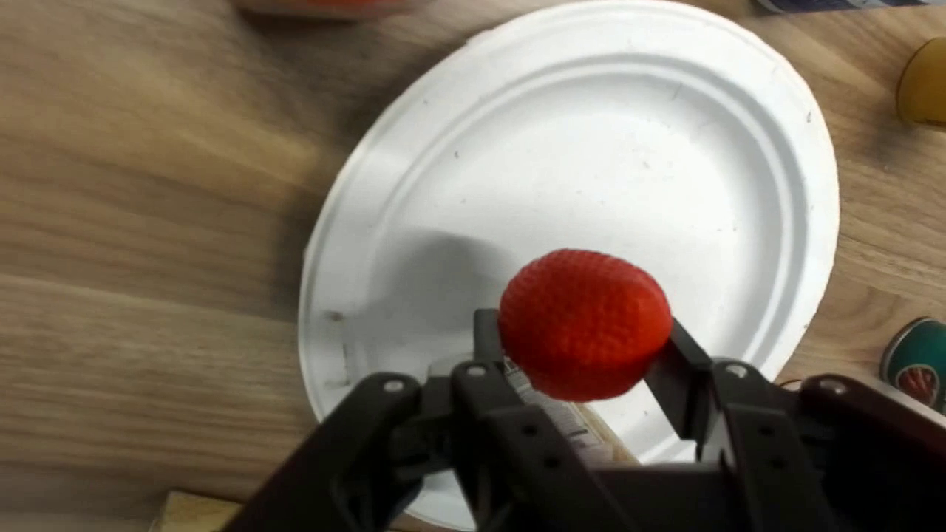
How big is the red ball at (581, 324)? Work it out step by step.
True size ≈ 4.2 cm
Endpoints: (513, 279), (647, 368)
Apparent size = √((647 - 513)² + (368 - 279)²) = 161 px
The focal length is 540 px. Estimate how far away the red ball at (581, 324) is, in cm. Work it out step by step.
Depth = focal length · true size / apparent size = 540 · 4.2 / 161 = 14.1 cm
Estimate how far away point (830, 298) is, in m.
0.275
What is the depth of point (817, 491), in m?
0.081
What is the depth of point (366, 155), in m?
0.158
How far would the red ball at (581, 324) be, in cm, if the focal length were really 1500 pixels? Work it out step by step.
Depth = focal length · true size / apparent size = 1500 · 4.2 / 161 = 39.1 cm
